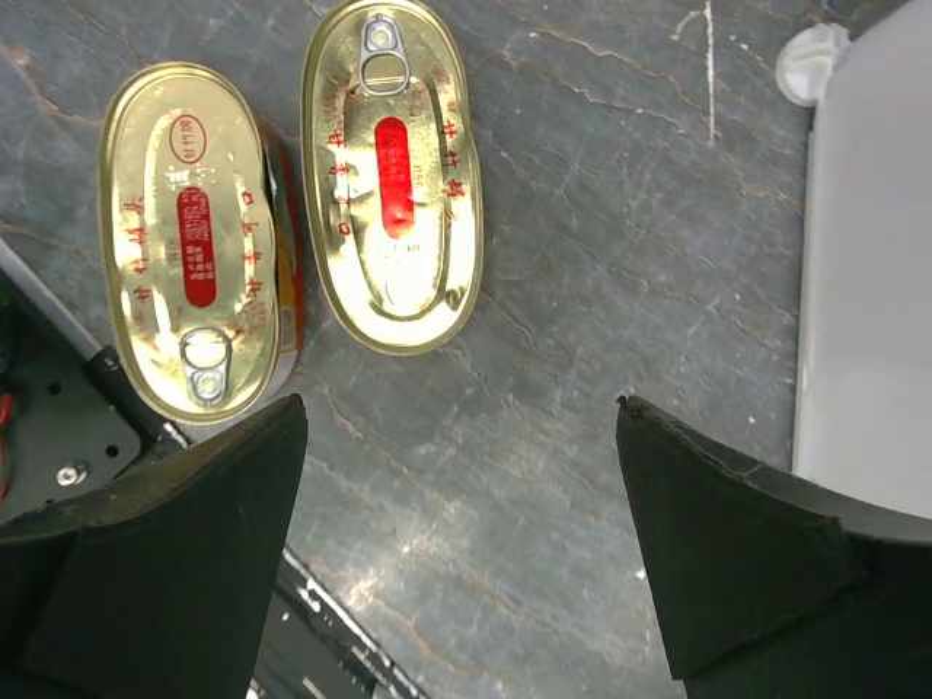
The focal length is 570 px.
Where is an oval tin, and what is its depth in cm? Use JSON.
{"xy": [393, 190], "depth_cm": 23.6}
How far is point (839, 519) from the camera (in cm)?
7.3
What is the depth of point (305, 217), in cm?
27.5
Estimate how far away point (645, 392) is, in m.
0.284
